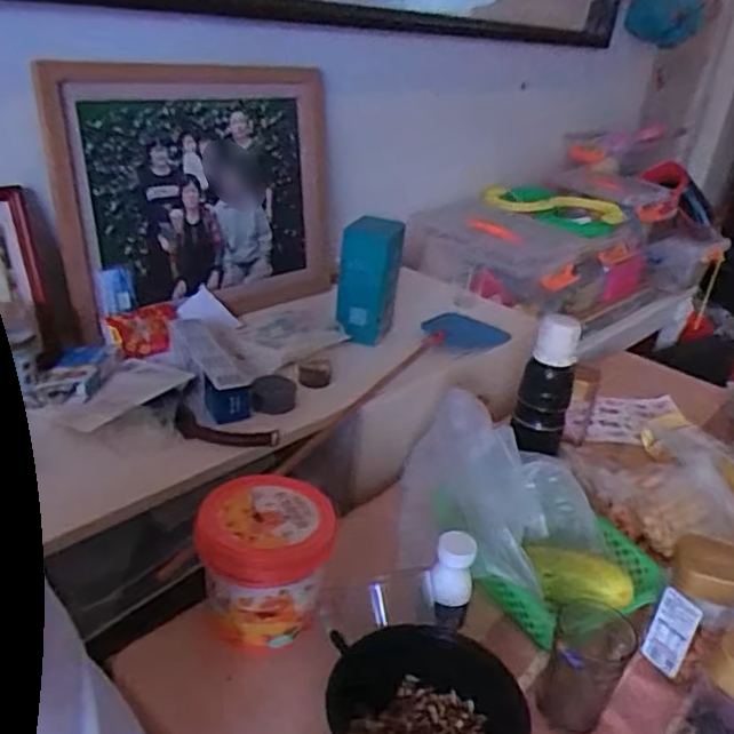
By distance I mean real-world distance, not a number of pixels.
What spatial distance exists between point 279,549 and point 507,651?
28.4 cm

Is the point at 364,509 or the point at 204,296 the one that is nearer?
the point at 364,509

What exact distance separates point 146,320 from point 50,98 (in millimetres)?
308

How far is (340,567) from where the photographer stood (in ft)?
2.72

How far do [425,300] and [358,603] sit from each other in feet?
2.44

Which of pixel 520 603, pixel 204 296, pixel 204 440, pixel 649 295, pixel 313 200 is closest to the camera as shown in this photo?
pixel 520 603

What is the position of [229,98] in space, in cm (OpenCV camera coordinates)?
(-20.7, -40.3, 107.8)

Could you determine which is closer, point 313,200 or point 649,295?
point 313,200

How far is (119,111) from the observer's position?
0.96 meters

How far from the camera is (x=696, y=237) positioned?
5.918ft

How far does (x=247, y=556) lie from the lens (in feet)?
2.15

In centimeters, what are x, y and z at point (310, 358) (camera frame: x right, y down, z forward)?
(-8.1, -1.2, 103.1)

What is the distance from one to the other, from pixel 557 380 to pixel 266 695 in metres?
0.51

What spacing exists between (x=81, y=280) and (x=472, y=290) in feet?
2.34

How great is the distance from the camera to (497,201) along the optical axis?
160.7 centimetres

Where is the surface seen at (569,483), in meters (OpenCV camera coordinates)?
(0.239, 0.136, 0.843)

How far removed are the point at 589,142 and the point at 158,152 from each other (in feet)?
4.01

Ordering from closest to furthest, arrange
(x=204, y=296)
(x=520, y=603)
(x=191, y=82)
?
1. (x=520, y=603)
2. (x=191, y=82)
3. (x=204, y=296)

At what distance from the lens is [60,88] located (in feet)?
2.94

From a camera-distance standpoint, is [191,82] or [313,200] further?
[313,200]

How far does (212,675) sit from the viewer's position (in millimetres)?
680

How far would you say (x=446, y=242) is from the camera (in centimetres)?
145.6

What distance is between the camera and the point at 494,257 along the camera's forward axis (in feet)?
4.61
